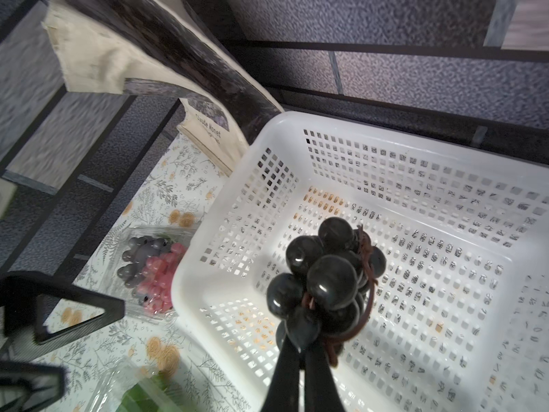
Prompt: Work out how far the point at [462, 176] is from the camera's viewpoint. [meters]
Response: 0.215 m.

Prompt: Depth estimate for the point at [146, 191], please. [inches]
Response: 20.7 in.

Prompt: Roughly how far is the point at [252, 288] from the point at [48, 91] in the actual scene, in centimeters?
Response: 54.4 cm.

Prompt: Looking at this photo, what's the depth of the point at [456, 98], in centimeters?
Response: 24.8 cm.

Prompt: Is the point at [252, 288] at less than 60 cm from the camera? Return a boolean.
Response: True

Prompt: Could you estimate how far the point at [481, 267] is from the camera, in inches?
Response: 8.9 in.

